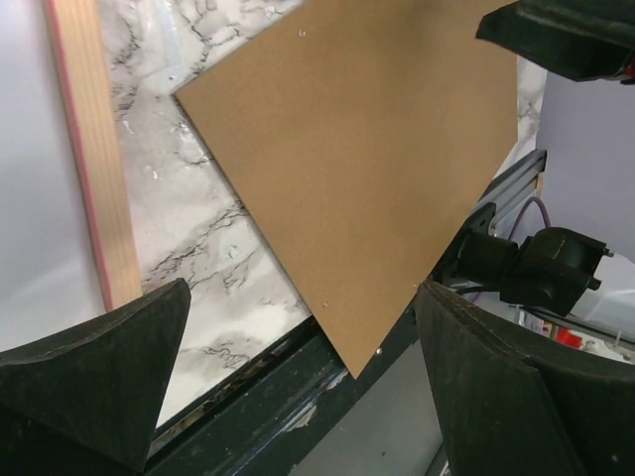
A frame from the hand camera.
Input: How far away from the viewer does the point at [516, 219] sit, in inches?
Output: Roughly 26.0 inches.
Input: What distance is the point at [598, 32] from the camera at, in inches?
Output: Roughly 6.9 inches.
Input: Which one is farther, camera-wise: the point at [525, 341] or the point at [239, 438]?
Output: The point at [239, 438].
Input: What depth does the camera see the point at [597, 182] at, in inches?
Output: Roughly 24.7 inches.
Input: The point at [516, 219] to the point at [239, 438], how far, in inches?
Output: Roughly 22.5 inches.
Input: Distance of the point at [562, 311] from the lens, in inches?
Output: Roughly 15.8 inches.
